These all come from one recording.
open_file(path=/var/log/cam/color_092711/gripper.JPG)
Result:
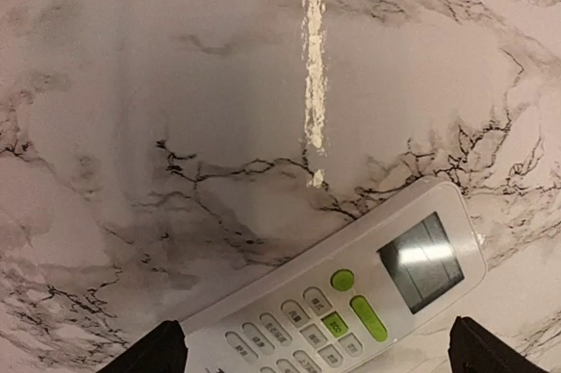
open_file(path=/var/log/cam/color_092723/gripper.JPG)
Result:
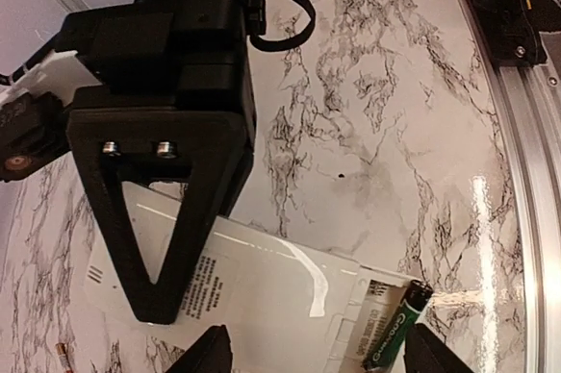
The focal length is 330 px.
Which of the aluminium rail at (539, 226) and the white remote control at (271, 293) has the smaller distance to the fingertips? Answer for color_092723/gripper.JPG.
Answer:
The closer one is the white remote control.
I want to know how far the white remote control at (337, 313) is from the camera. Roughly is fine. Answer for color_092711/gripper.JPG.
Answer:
It's roughly 11 cm from the lens.
